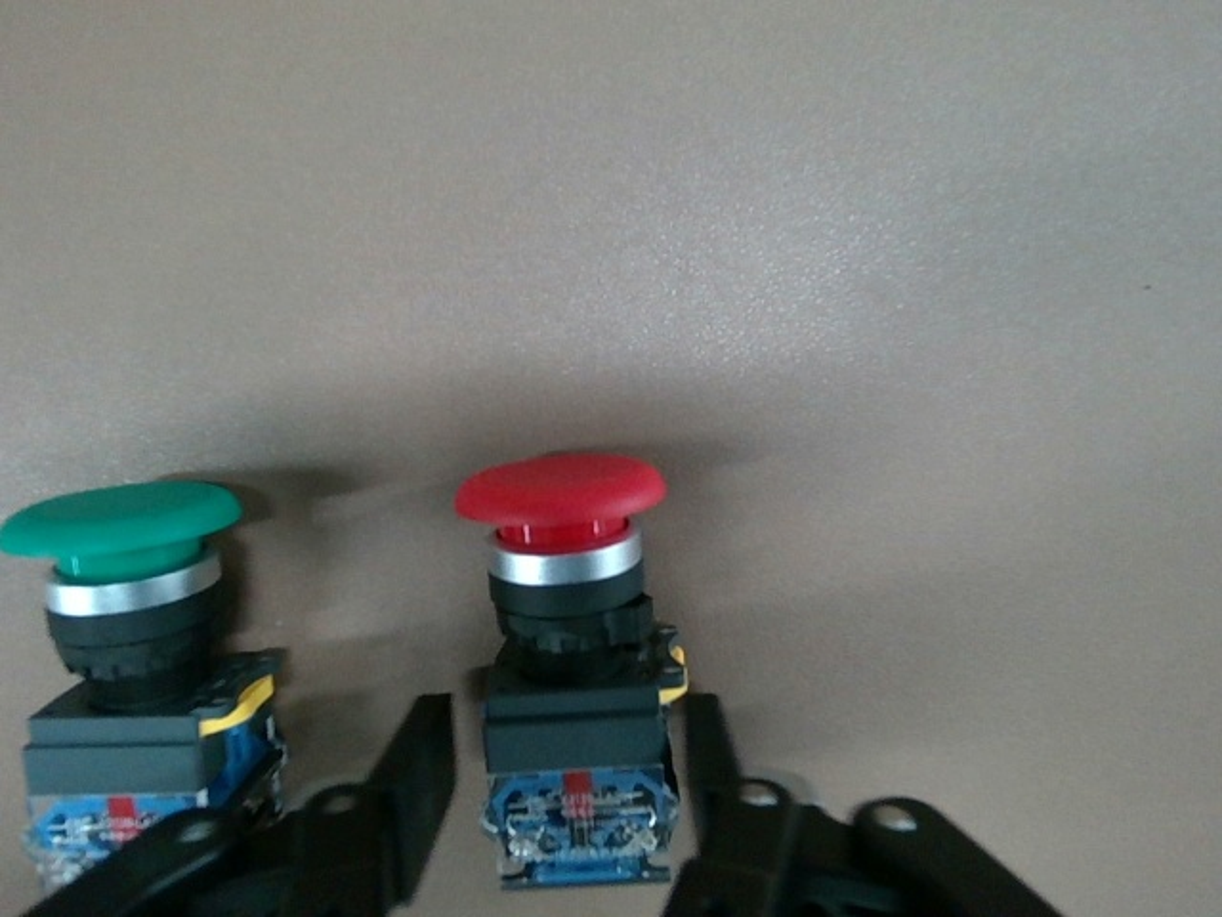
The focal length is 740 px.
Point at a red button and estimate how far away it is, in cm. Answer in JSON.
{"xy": [569, 501], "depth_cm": 13.4}
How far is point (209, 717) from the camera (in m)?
0.140
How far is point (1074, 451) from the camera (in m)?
0.157
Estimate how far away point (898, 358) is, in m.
0.154
